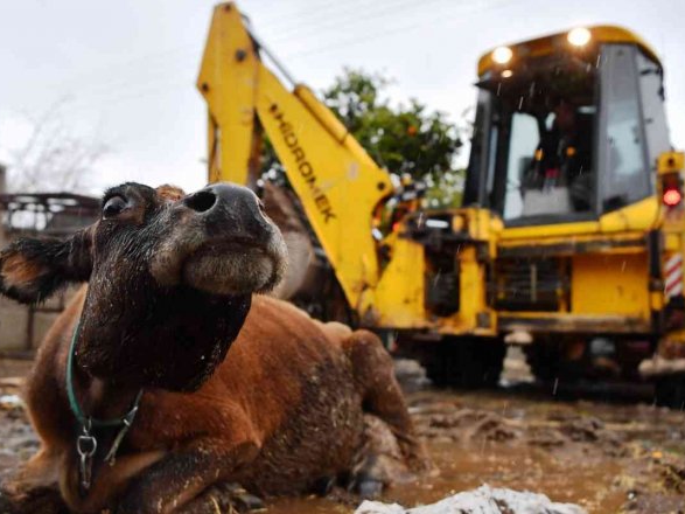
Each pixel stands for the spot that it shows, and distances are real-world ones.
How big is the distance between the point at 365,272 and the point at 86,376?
522 cm

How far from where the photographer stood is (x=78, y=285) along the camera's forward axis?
9.21 ft

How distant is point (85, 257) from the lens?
2614 millimetres

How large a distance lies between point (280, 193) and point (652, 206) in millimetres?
3765

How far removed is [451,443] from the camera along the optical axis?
525 centimetres

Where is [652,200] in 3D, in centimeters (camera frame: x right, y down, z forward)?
(295, -54, 761)

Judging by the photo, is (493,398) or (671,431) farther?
(493,398)

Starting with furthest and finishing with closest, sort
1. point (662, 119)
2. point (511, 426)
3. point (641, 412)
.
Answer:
point (662, 119) → point (641, 412) → point (511, 426)

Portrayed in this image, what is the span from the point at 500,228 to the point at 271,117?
2.60 meters

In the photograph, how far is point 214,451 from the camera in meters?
2.77

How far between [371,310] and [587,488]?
4.12 metres

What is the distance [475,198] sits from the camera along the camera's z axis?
842cm

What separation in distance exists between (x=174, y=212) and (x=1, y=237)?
11156 millimetres

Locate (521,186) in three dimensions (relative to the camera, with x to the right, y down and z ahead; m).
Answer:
(1.85, -0.73, 8.19)

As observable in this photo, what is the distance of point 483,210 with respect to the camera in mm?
7647

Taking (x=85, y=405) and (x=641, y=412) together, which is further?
(x=641, y=412)

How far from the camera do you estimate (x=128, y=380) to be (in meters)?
2.39

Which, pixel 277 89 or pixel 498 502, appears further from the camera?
pixel 277 89

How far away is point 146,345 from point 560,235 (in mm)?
5850

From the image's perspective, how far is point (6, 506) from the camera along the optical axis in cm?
271

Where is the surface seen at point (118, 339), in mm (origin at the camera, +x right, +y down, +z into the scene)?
(-652, 240, 2232)

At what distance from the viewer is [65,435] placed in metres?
2.80

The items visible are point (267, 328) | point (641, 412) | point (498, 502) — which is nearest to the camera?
point (498, 502)
